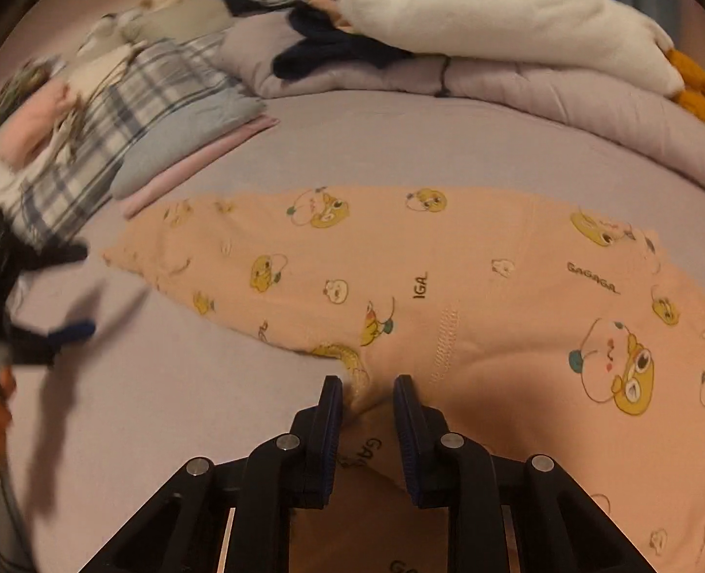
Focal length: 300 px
(1) From the camera, how far is pixel (x=547, y=198)?
A) 16.4 centimetres
B) 11.5 centimetres
Solution: A
(2) Measure the straight-line distance from pixel (x=519, y=229) to pixel (x=380, y=111).
A) 14.5 centimetres
B) 27.7 centimetres
C) 52.7 centimetres
Solution: B
(3) Distance of pixel (x=352, y=330) relative to pixel (x=487, y=231)?
A) 3.2 centimetres
B) 9.5 centimetres
C) 5.5 centimetres
Solution: B
(4) Pixel (x=380, y=111) further away than pixel (x=352, y=330)?
A) No
B) Yes
Solution: B
(5) Work out how far pixel (x=487, y=231) is from the camera's viewpoint.
A) 9.1 centimetres
B) 15.7 centimetres
Solution: B
(6) Out of pixel (x=360, y=346) and pixel (x=519, y=229), which one is the farther away?
A) pixel (x=519, y=229)
B) pixel (x=360, y=346)
Solution: A
(7) distance camera pixel (x=160, y=262)
A) 14.7 centimetres
B) 31.6 centimetres
C) 46.4 centimetres
D) 21.5 centimetres
Solution: D
